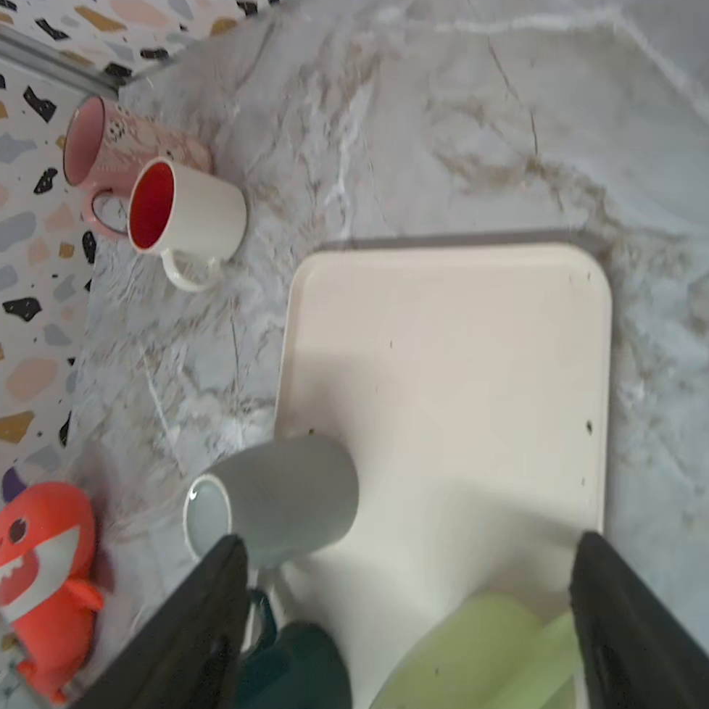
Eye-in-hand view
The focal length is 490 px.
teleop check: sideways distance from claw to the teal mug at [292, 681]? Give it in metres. Maybe 0.082 m to the left.
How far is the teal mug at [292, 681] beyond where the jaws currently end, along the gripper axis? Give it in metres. About 0.120 m along the axis.
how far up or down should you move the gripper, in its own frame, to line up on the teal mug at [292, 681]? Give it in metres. The gripper should go 0.287 m down.
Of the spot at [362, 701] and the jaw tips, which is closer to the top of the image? The jaw tips are nearer the top of the image than the spot at [362, 701].
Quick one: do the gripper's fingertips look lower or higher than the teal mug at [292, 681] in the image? The gripper's fingertips are higher in the image.
